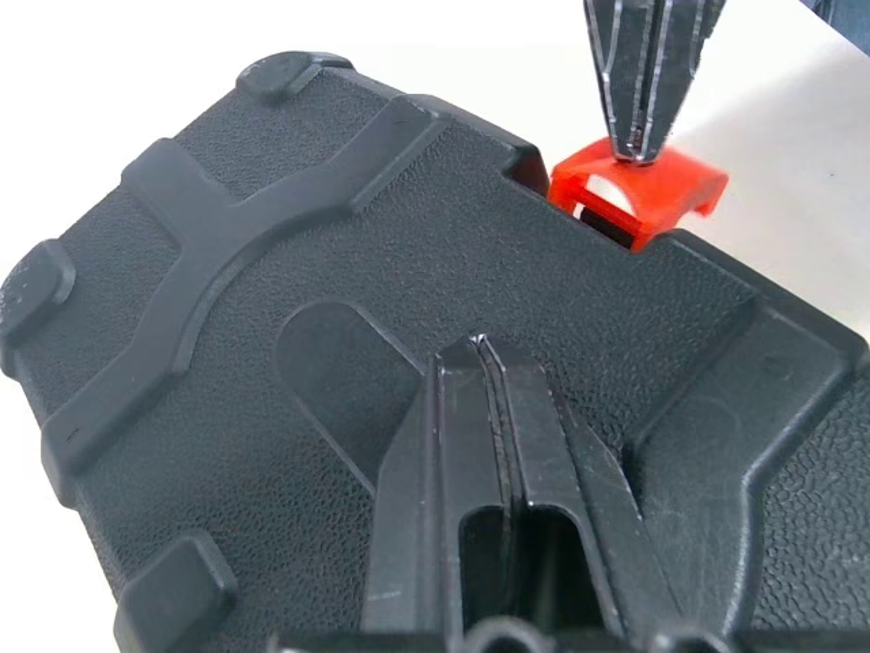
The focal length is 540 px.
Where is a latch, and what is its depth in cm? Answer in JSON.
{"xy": [639, 189], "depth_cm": 11.6}
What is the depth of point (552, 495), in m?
0.059
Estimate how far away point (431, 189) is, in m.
0.129
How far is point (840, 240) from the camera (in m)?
0.139
